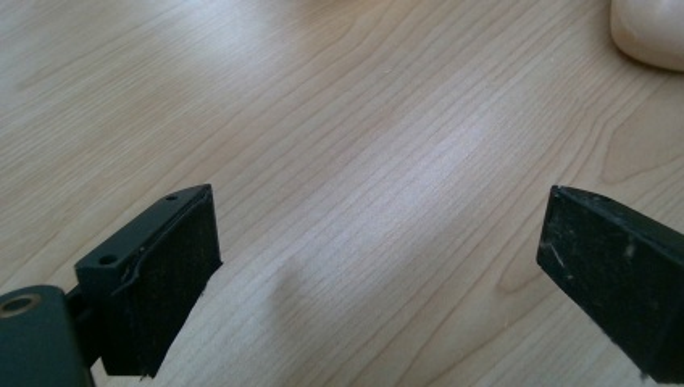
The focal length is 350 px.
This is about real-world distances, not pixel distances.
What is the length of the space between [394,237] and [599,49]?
123 millimetres

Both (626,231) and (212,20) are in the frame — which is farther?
(212,20)

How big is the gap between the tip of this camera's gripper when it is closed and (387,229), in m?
0.018

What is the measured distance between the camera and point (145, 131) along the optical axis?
15.9cm

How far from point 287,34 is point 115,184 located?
0.347 ft

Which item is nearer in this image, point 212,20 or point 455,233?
point 455,233

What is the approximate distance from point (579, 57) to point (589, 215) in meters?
0.109

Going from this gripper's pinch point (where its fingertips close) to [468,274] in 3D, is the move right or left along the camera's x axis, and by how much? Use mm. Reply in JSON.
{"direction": "right", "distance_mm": 34}

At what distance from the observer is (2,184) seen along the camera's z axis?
15.7 centimetres

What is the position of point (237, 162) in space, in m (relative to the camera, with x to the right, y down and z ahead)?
(-0.044, -0.013, 0.147)

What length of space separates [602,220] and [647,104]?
10.2cm

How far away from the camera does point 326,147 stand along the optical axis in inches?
5.71

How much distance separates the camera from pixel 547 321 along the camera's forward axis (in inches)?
4.38

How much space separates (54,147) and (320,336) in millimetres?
152

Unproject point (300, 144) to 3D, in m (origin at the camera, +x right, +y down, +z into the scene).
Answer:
(-0.017, -0.021, 0.147)

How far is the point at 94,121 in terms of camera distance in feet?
0.542

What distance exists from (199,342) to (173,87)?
0.117m

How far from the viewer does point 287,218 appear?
0.135 m

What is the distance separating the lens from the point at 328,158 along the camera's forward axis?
0.143 m

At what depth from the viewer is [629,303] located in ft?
0.221

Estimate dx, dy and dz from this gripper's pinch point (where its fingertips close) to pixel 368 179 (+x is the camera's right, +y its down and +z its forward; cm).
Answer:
(0.1, -1.3, 2.4)

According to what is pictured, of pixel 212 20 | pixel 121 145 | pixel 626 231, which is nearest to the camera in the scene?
pixel 626 231

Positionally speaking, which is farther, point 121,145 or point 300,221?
point 121,145

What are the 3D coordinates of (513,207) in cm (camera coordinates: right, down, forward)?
(6.2, 0.5, 12.7)

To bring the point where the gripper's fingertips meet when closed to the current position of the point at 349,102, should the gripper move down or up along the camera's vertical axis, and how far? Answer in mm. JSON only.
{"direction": "up", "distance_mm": 47}

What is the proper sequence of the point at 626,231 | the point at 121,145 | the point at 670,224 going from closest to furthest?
the point at 626,231, the point at 670,224, the point at 121,145

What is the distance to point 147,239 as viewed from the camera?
0.219ft
